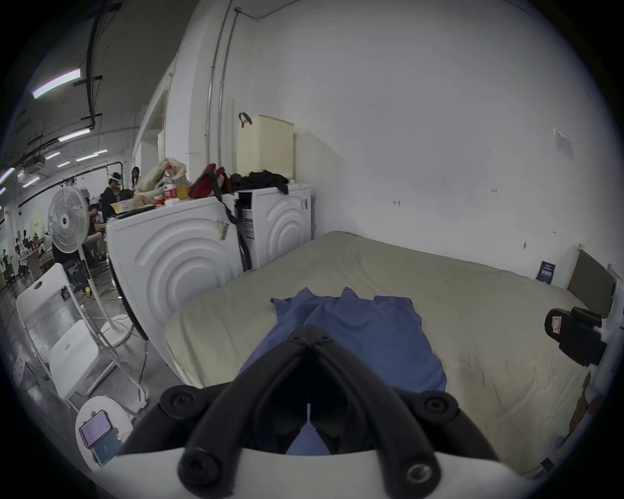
> Which is the far one, point 155,230 or point 411,246?
1. point 155,230 2. point 411,246
2
> is point 401,116 closer than 200 cm to the camera
1. Yes 2. No
1
> Check whether point 263,313 lies at a greater depth than point 458,239.
1. Yes 2. No
2
> Determine the distance from point 155,230 to point 401,116.
1. 140 cm 2. 74 cm
1
> If I'm looking through this camera, how far away is point 364,131?
1. 333 cm 2. 186 cm 3. 104 cm 4. 597 cm
3
